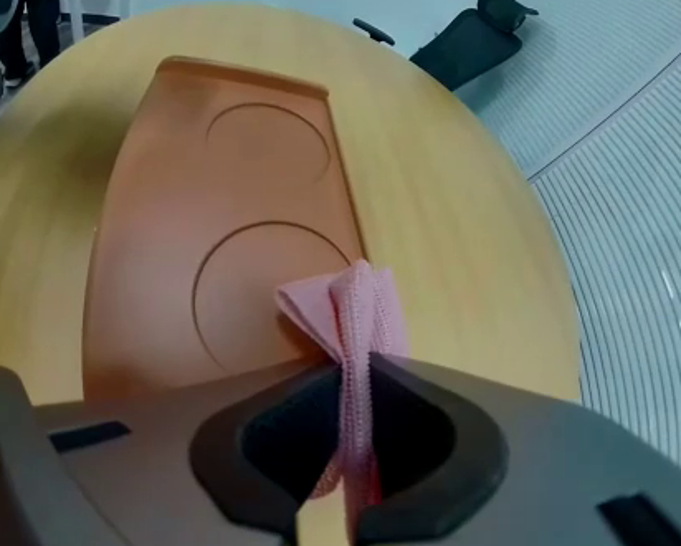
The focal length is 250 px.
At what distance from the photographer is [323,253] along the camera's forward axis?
140mm

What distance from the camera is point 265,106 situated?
16.1 cm

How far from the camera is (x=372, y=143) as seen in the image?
31.5 centimetres

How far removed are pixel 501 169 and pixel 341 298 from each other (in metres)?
0.615

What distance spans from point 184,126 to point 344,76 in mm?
358

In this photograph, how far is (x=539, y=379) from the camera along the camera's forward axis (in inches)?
11.17

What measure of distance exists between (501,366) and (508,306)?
0.291 feet

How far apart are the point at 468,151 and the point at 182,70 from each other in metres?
0.518

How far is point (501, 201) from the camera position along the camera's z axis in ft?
1.397

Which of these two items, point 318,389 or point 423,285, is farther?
point 423,285

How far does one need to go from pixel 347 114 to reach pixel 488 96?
1038mm

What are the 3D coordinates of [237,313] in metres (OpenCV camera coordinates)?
(-0.047, 0.019, 0.113)

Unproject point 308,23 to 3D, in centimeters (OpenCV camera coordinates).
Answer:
(-8.9, -56.3, 40.7)

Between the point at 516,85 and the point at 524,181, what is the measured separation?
0.587m

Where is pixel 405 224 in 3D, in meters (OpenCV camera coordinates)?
(0.076, -0.056, 0.280)

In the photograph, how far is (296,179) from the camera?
151 millimetres

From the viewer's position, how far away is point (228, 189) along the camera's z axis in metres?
0.130

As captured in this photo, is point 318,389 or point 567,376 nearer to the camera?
point 318,389

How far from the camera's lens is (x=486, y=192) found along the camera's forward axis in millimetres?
408

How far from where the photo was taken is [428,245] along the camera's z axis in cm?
28.3

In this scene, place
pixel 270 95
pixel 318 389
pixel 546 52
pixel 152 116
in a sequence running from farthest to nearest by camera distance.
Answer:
pixel 546 52
pixel 270 95
pixel 152 116
pixel 318 389

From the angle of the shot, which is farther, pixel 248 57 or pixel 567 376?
pixel 567 376

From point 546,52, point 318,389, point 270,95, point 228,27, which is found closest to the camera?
point 318,389
